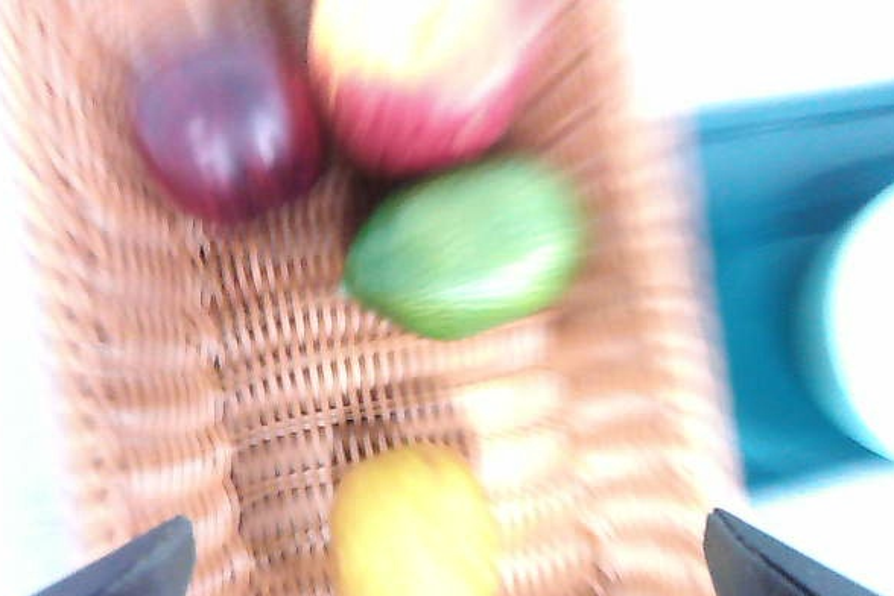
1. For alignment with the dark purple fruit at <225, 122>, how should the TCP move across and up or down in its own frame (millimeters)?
left: 69 / up: 67
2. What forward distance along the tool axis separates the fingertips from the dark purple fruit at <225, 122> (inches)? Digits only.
4.5
